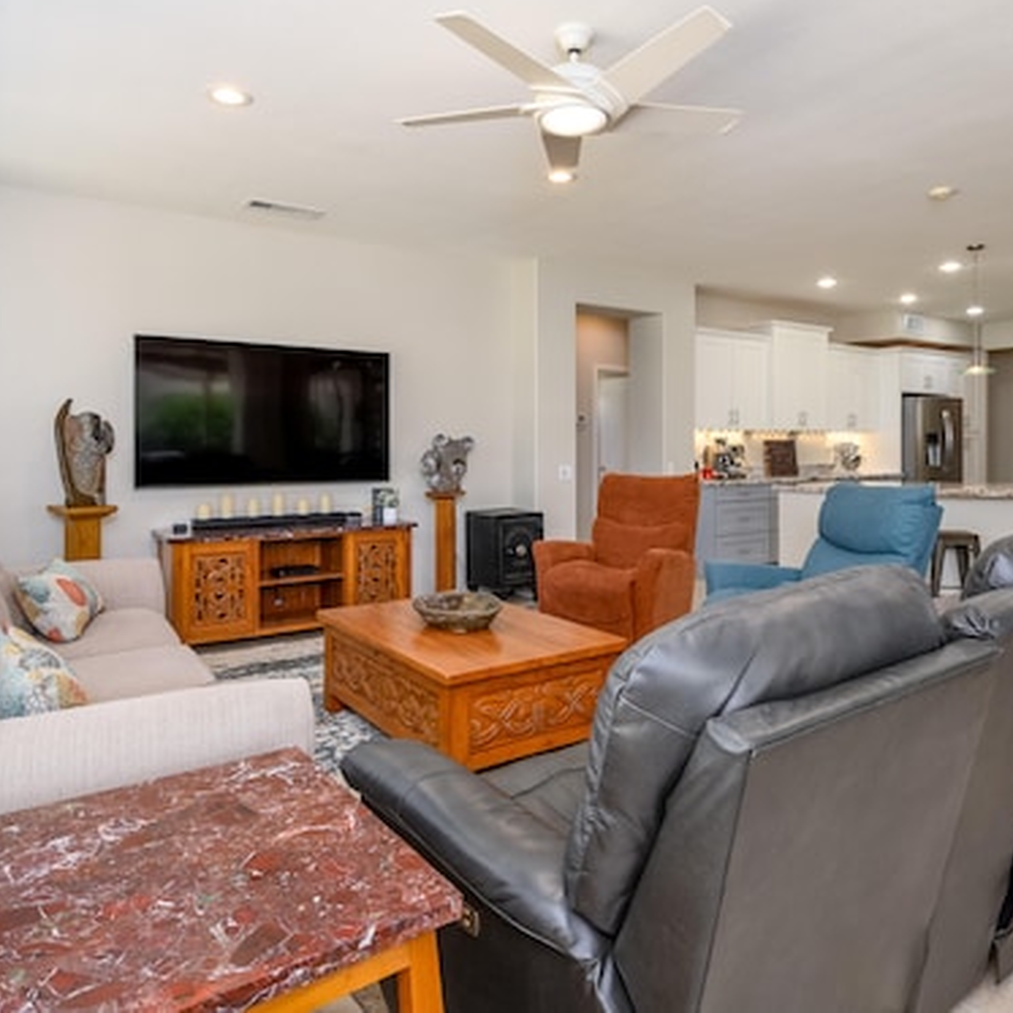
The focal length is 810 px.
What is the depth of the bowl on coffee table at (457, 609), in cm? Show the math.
Edge pixels: (412, 603), (502, 606)
Actual span ≈ 36.8 cm
Span in the image = sqrt((502 - 412)^2 + (606 - 603)^2) = 90 px
Distance = focal length * actual span / span in the image = 810 * 36.8 / 90 = 331.2 cm
